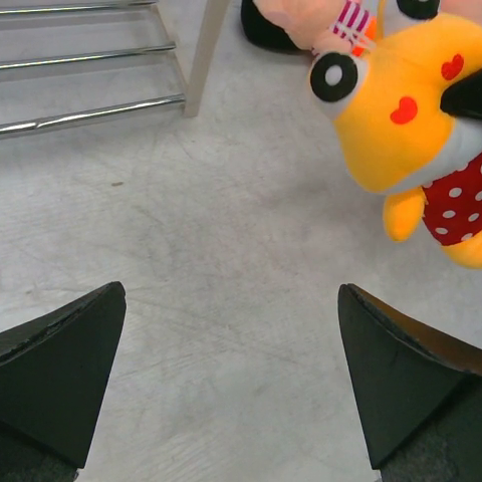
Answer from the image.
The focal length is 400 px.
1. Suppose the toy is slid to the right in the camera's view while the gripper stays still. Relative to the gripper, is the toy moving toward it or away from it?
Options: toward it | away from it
away from it
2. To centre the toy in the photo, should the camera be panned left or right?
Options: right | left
right
